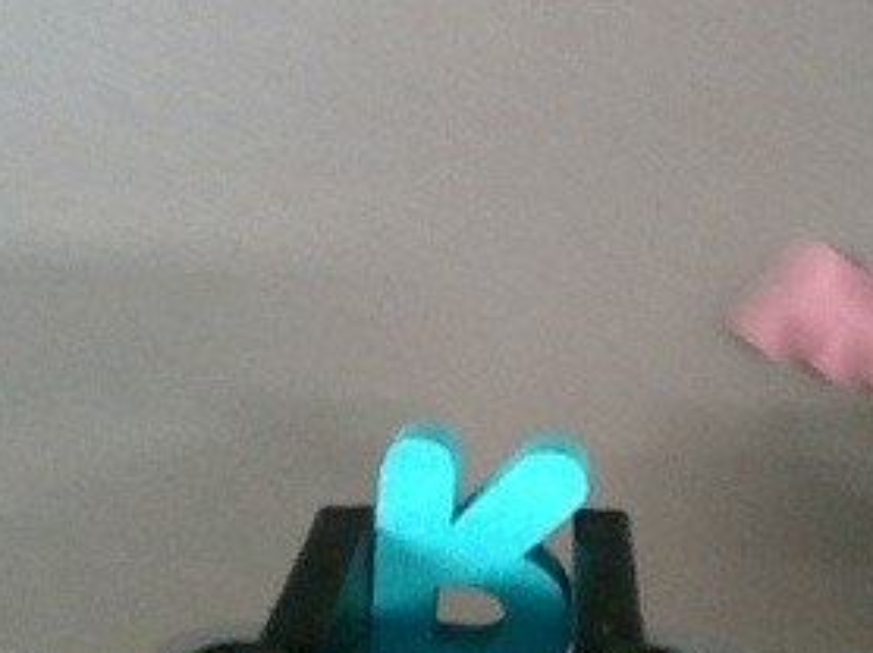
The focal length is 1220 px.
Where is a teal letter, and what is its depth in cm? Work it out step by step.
Location: (469, 582)
Opposite edges: (372, 556), (566, 578)
Span in pixels = √((566 − 372)² + (578 − 556)²) = 195 px
Actual span ≈ 2.4 cm
Distance from the camera = focal length × actual span / span in pixels = 1220 × 2.4 / 195 = 15.0 cm
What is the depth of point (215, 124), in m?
0.25
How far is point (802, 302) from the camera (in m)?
0.24
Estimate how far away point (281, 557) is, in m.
0.25
